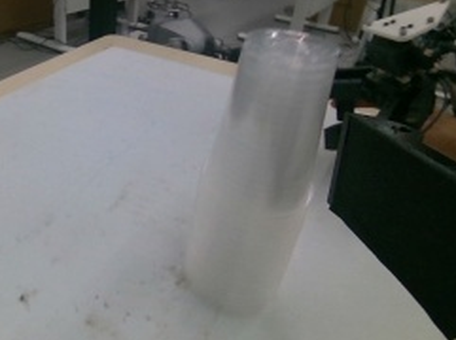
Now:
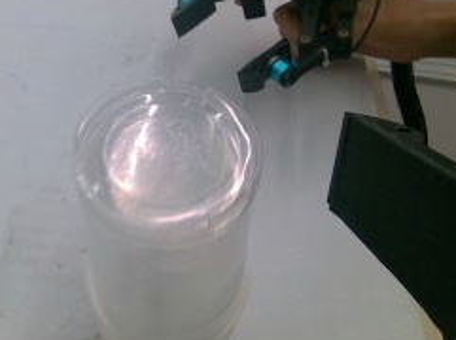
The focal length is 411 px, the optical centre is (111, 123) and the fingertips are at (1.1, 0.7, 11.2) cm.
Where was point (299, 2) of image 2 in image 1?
[380, 104]
